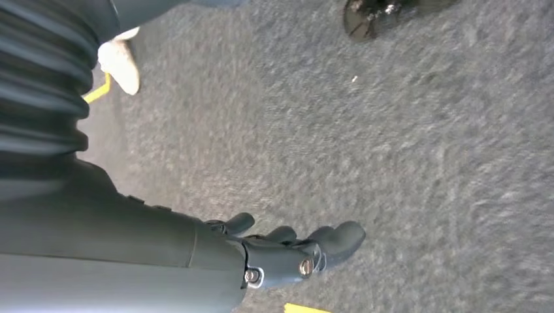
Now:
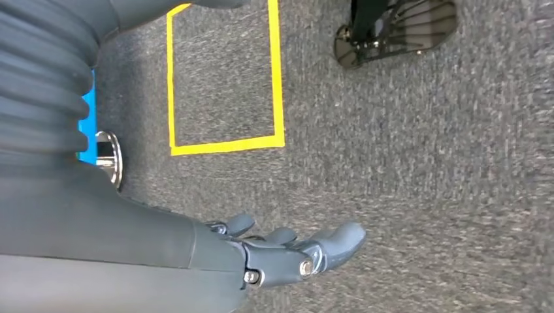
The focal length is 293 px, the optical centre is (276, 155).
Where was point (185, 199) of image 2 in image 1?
[198, 204]
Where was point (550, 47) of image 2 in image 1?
out of view
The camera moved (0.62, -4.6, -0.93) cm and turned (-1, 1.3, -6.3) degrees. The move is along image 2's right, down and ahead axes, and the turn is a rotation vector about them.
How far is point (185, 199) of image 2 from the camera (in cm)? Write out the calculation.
Same point in image 1: (198, 204)
Lens distortion: small
Corrected for the turn = (198, 204) rotated by (1, -1.3, 6.3) degrees = (186, 190)
Parallax in y = 190 - 199 = -9 px, too small to triangulate
Depth by eye: about 128.1 cm
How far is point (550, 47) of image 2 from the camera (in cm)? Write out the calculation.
Same point in image 1: out of view, so can't triangulate
Depth by eye: about 54.1 cm
